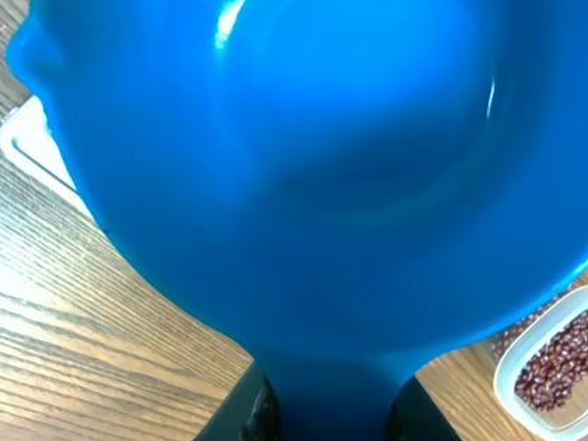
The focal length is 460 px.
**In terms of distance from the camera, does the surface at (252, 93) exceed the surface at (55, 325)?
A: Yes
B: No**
B

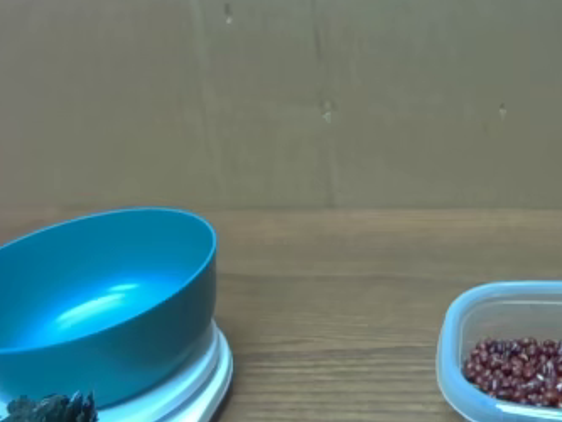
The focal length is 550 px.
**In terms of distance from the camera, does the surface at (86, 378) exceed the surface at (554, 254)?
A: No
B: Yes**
A

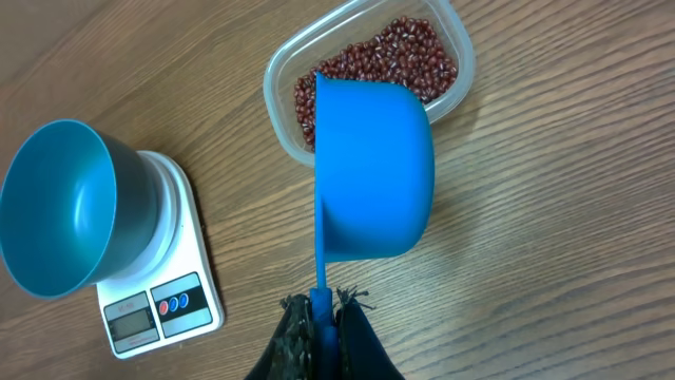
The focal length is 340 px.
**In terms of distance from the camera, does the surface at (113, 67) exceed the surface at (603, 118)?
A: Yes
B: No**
A

